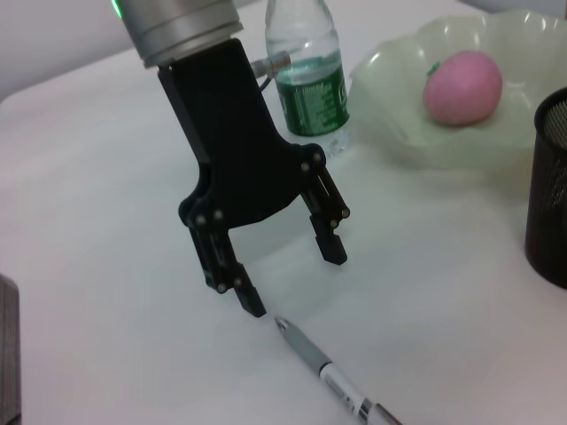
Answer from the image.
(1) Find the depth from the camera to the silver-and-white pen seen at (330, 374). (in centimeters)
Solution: 31.1cm
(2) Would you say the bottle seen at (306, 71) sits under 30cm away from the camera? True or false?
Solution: False
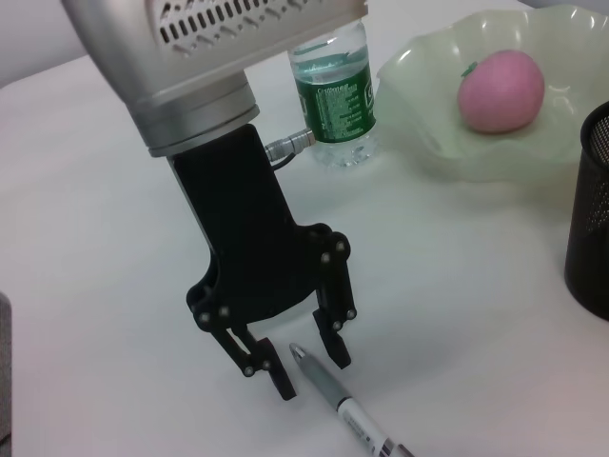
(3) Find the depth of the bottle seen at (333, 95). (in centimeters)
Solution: 43.4cm
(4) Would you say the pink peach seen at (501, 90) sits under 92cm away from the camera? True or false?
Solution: True
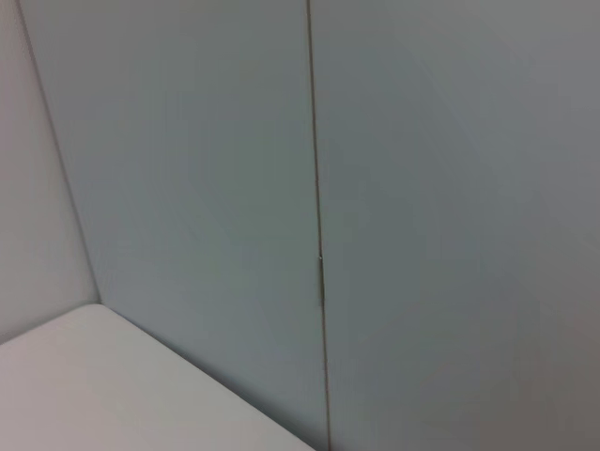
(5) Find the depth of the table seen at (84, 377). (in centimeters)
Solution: 65.0cm
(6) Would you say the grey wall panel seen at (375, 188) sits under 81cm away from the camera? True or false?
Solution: True
